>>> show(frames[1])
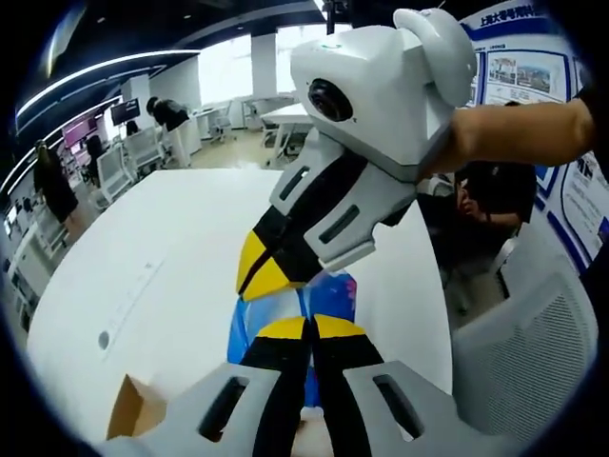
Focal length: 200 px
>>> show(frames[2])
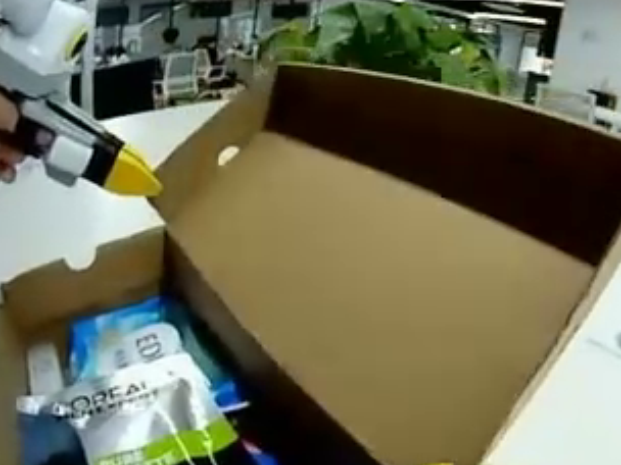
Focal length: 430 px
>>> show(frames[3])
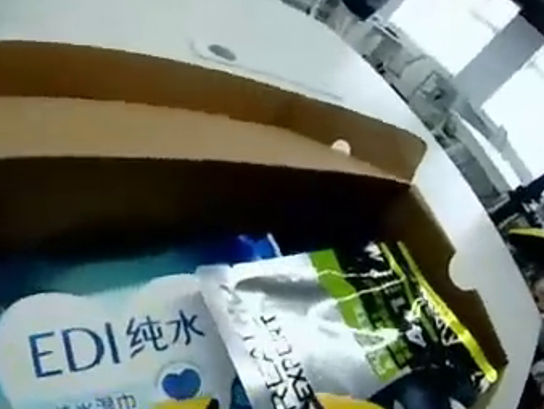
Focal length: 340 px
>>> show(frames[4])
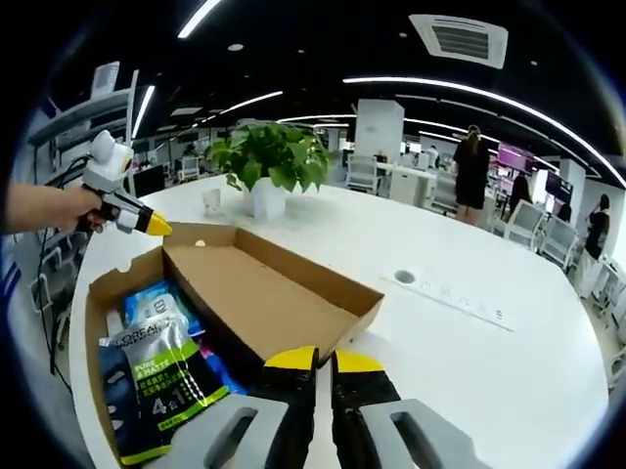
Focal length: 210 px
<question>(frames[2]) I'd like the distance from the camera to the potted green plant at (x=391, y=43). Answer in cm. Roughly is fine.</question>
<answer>52 centimetres</answer>
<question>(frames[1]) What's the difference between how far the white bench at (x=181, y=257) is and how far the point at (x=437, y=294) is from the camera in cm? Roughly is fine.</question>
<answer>7 centimetres</answer>
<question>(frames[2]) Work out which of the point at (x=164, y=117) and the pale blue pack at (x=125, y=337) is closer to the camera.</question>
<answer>The pale blue pack at (x=125, y=337)</answer>
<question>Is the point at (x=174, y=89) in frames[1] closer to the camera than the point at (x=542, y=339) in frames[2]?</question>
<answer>No</answer>
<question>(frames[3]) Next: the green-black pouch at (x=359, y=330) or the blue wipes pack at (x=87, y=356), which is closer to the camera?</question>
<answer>The blue wipes pack</answer>
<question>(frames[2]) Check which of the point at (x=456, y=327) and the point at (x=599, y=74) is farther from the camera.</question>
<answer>The point at (x=599, y=74)</answer>
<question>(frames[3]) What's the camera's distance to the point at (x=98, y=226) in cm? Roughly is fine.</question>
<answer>12 centimetres</answer>
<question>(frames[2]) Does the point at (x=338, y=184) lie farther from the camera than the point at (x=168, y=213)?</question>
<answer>No</answer>
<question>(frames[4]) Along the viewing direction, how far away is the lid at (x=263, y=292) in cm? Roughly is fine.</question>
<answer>24 centimetres</answer>
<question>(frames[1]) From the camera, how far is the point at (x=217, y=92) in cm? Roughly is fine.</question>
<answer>398 centimetres</answer>
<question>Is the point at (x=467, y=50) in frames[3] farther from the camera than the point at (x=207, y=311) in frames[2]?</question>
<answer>Yes</answer>
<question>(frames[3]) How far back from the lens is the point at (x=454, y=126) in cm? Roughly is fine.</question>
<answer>213 centimetres</answer>
